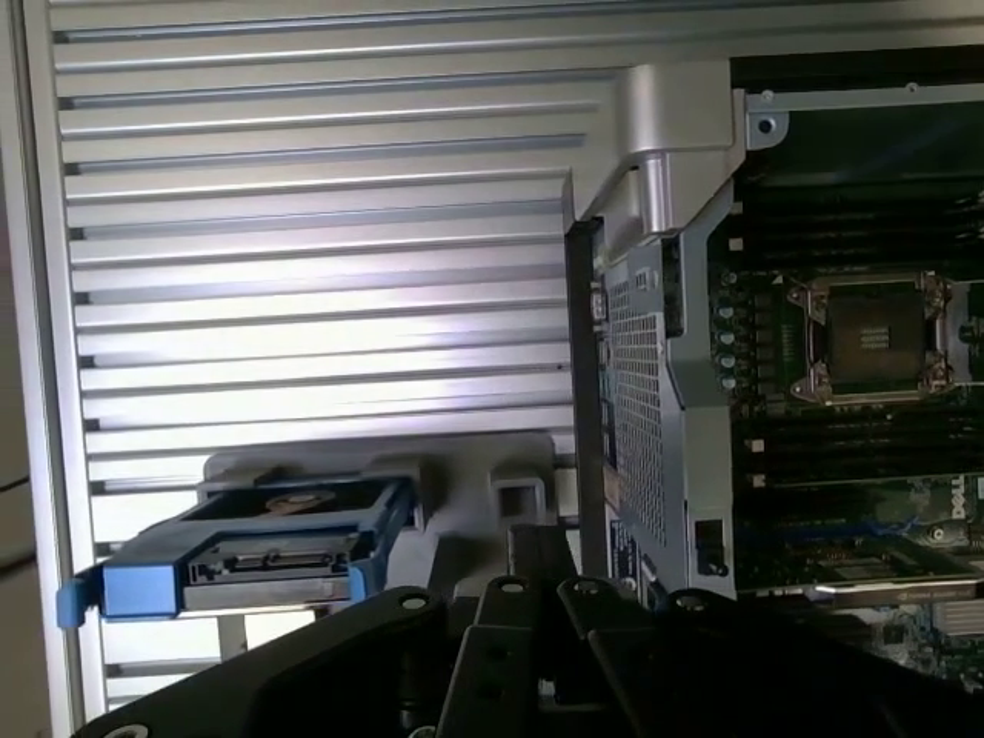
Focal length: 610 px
1. Jaw opening for the chip? (Unit: millimetres) No need to be exact. Digits only.
59
